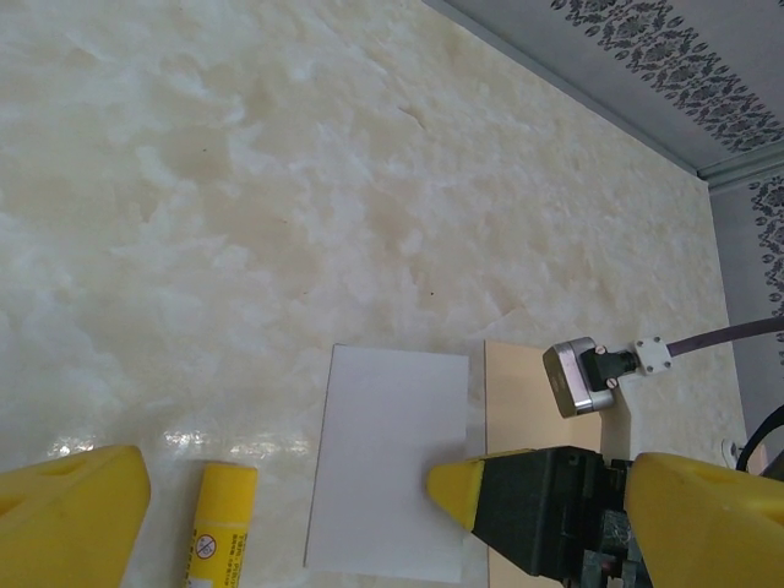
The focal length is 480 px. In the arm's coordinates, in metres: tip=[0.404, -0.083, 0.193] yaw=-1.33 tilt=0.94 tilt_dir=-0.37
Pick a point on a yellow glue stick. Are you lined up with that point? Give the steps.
Yellow glue stick: at (224, 511)
Spot straight below the gripper: (158, 447)
Gap right in the image ≈ 0.026 m
Gap up in the image ≈ -0.028 m
Image right, in the arm's axes = (cos(yaw), sin(yaw)) = (cos(-1.33), sin(-1.33)) = (0.238, -0.971)
Image up, in the arm's axes = (-sin(yaw), cos(yaw)) = (0.971, 0.238)
Move = gap right × image right + gap up × image up = 0.026 × (0.238, -0.971) + (-0.028) × (0.971, 0.238) = (-0.021, -0.032) m
New position = tip + move = (0.404, -0.083) + (-0.021, -0.032) = (0.383, -0.115) m
Length of the move = √((-0.021)² + (-0.032)²) = 0.038 m
Lined up (within 0.02 m)? 0.038 ≥ 0.02, so no
